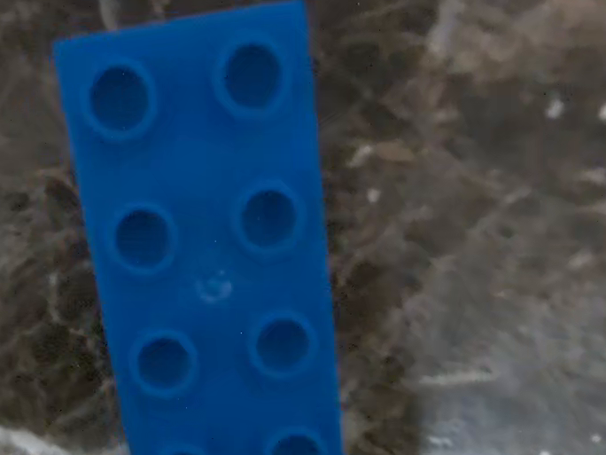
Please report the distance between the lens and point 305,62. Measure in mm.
Point 305,62 sits about 78 mm away.
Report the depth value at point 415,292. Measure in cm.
Roughly 10.6 cm.
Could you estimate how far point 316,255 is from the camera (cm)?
About 8.3 cm.
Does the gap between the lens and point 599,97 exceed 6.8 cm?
yes
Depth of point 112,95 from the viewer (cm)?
7.4 cm from the camera.
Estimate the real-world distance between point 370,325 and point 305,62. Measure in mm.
It's about 47 mm.
